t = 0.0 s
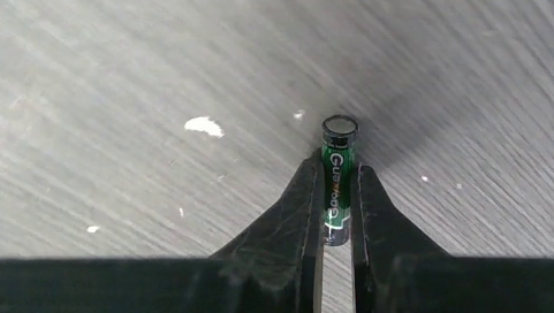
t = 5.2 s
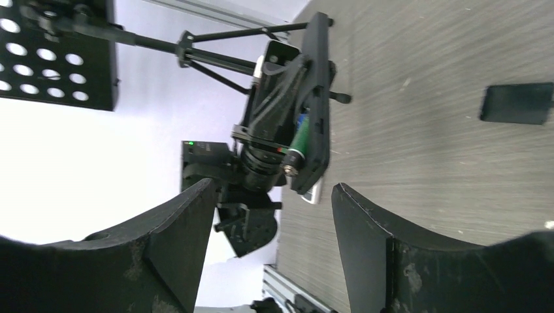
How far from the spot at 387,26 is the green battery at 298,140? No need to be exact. 40cm
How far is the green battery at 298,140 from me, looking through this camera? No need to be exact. 16cm
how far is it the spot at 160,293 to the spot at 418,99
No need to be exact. 40cm
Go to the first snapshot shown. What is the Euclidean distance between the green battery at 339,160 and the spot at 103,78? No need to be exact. 7cm
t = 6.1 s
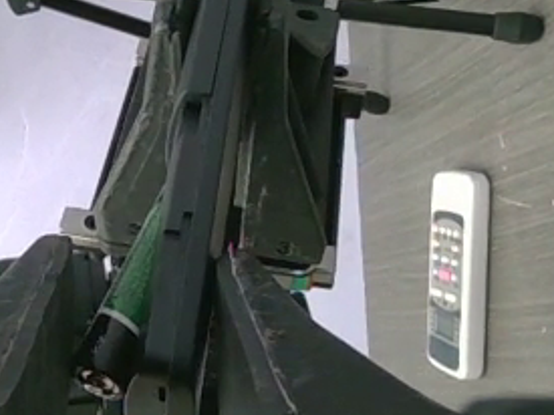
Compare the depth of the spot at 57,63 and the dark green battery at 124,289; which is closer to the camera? The dark green battery at 124,289
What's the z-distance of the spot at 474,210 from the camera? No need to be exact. 57cm
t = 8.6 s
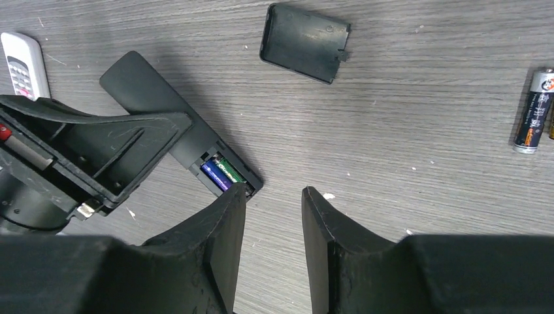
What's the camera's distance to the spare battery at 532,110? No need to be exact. 14cm
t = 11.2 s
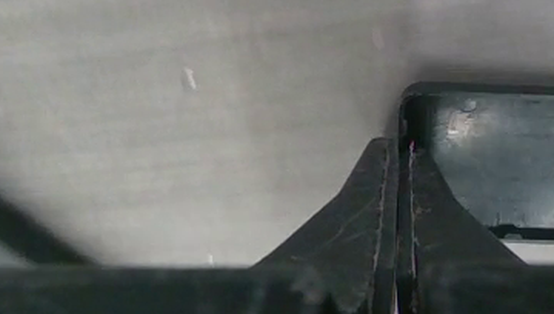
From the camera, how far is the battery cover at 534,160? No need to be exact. 14cm
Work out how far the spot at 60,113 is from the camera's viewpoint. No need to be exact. 17cm
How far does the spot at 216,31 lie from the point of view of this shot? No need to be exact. 15cm
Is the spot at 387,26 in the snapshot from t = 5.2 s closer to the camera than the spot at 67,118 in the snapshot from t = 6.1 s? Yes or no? Yes
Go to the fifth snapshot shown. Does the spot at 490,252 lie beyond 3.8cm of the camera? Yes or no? Yes
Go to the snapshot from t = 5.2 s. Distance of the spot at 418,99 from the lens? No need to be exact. 39cm
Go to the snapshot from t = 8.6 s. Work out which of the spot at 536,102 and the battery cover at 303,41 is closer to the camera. The spot at 536,102
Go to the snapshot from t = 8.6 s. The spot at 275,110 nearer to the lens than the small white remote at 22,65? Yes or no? Yes
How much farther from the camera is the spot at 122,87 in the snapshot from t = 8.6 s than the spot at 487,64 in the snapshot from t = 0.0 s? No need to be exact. 9cm
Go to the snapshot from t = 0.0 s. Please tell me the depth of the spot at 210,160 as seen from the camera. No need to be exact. 16cm
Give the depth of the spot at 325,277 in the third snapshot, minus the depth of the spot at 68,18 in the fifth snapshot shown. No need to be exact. 9cm
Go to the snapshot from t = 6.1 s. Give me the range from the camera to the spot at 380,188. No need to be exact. 74cm
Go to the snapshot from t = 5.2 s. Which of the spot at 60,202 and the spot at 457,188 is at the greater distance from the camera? The spot at 60,202
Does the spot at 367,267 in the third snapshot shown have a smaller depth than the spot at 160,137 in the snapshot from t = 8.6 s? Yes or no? No
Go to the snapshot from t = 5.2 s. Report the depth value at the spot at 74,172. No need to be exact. 67cm
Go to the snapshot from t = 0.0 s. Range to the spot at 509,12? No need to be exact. 11cm
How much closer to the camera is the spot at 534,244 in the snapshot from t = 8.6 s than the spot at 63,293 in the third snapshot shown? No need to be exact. 9cm
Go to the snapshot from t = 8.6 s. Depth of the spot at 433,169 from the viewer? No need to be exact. 18cm
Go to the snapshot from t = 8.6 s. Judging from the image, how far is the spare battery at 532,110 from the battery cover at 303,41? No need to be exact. 13cm
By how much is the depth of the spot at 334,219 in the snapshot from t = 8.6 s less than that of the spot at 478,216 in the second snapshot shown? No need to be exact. 21cm
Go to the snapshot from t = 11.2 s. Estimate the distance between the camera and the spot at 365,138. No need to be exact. 15cm
